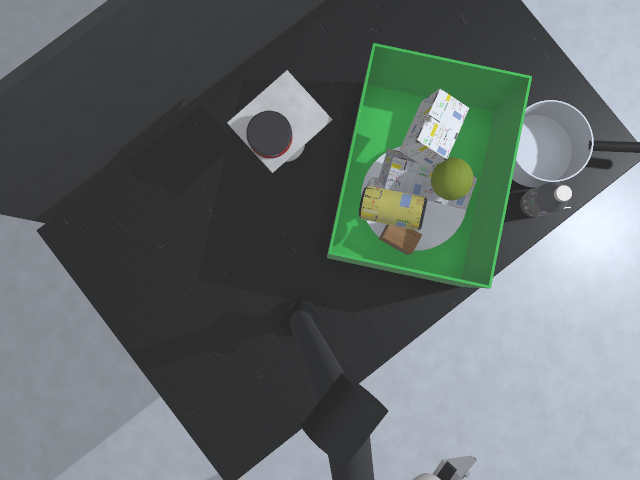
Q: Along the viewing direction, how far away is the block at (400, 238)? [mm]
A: 1223
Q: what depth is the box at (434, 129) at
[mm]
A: 1078
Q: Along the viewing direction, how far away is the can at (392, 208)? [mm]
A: 1113
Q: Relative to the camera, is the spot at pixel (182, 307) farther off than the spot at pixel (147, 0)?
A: yes
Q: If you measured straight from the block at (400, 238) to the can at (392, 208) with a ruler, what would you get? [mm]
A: 126
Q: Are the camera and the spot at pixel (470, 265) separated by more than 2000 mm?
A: no
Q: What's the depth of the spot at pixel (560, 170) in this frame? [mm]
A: 1304
